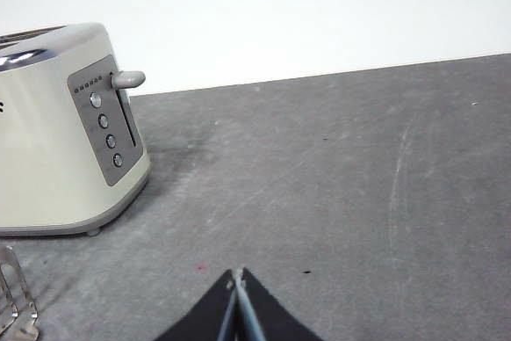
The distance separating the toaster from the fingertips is 28.6 centimeters.
